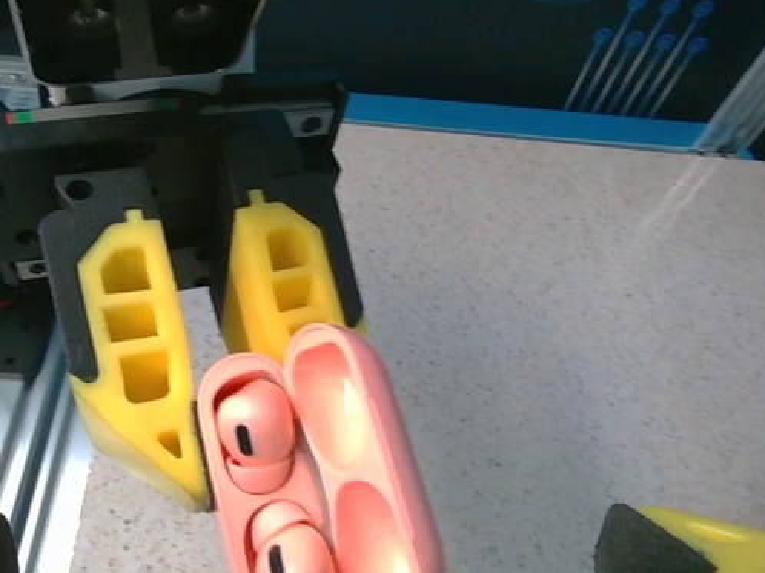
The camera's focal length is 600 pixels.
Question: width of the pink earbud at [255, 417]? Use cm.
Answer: 1.5 centimetres

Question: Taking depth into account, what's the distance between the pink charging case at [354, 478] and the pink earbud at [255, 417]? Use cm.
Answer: 2.2 centimetres

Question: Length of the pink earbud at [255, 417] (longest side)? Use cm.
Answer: 2.2 centimetres

